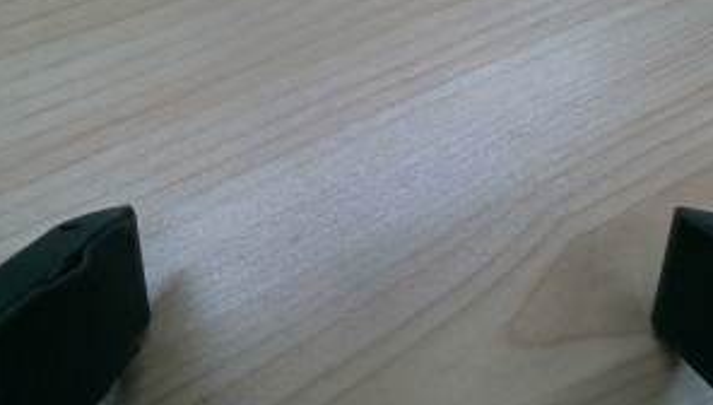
Input: Relative to the camera, is pixel (138, 324) farther off than pixel (215, 126)? (yes/no)
Output: no
Input: Any idea how far pixel (157, 61) is from pixel (304, 266)?
Output: about 0.062 m
Input: How far off is pixel (538, 95) from whoever took this picture?
Output: about 0.121 m
Input: Give the depth of pixel (102, 290) relative to the camera.
Output: about 0.073 m
